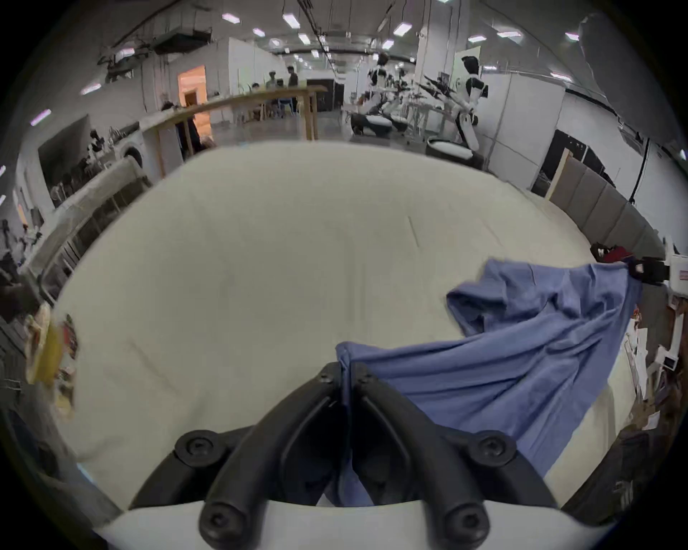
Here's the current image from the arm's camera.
**Question:** Check which of the spot at pixel <325, 149> and the spot at pixel <453, 117> is farther from the camera.
**Answer:** The spot at pixel <453, 117>.

**Question:** which is deeper the spot at pixel <483, 187> or the spot at pixel <384, 191>
**Answer:** The spot at pixel <483, 187>.

**Question:** the depth at the spot at pixel <178, 283>? A rough figure will do.
**Answer:** About 24cm.

**Question:** I want the one farther from the camera, the spot at pixel <214, 397> or the spot at pixel <444, 169>.
**Answer:** The spot at pixel <444, 169>.

**Question:** Estimate the real-world distance between the spot at pixel <384, 191> and the spot at pixel <453, 117>. A rough figure will do.
**Answer:** About 239cm.

**Question:** Straight-line distance, the spot at pixel <325, 149> to the spot at pixel <444, 169>? A rough figure will do.
**Answer:** About 47cm.

